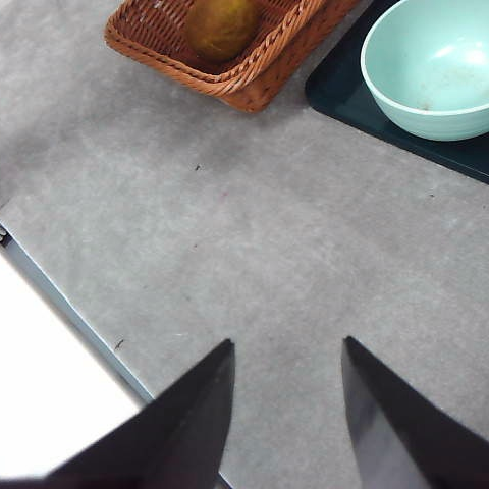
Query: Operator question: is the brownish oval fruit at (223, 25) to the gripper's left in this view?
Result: yes
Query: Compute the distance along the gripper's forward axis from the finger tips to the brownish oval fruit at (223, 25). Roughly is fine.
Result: Around 0.34 m forward.
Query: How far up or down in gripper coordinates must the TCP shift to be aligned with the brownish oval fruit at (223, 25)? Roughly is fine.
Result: Move the gripper 0.10 m up.
